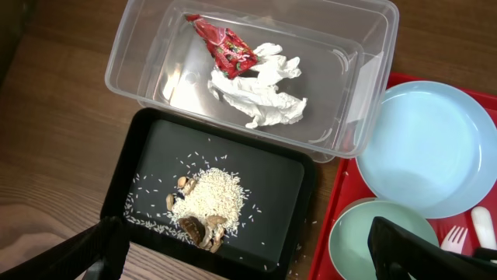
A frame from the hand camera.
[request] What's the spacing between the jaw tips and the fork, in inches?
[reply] 14.8
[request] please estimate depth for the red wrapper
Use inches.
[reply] 14.4
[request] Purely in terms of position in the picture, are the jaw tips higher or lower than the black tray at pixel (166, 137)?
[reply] lower
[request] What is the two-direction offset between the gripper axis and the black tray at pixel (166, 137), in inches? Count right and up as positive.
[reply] -5.0, -3.8
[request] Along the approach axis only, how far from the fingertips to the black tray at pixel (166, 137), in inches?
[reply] 11.2
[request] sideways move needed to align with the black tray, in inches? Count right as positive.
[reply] -5.0
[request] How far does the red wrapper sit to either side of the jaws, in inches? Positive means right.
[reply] -0.9
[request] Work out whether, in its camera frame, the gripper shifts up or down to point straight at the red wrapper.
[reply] up
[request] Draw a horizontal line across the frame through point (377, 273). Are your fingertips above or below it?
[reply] above
